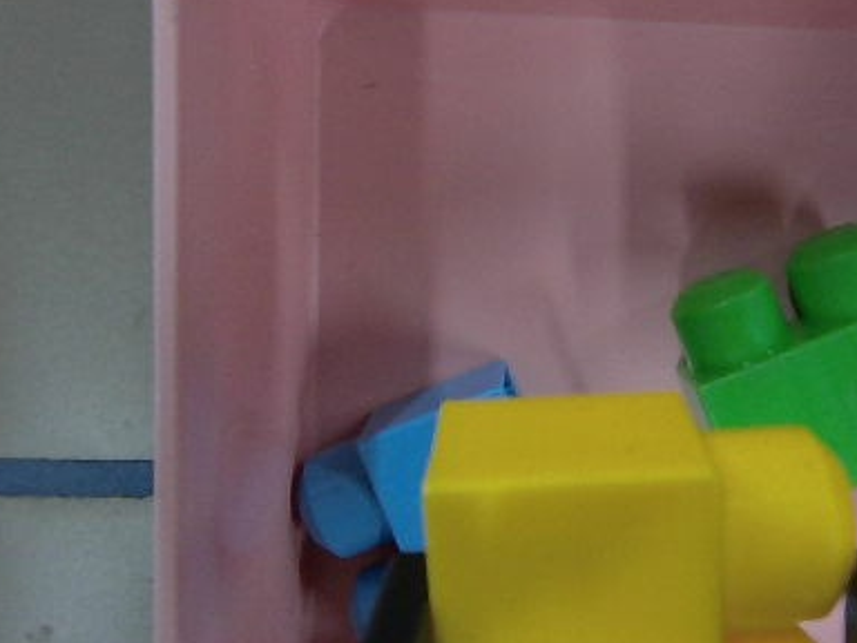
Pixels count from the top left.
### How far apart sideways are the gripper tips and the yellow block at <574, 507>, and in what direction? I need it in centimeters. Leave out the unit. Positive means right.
-1.3

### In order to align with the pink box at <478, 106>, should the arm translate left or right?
left

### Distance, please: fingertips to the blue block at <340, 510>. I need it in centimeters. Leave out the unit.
11.4

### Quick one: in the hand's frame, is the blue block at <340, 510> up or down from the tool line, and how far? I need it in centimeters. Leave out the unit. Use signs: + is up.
-2.2

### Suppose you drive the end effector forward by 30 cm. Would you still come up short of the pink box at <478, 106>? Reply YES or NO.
NO

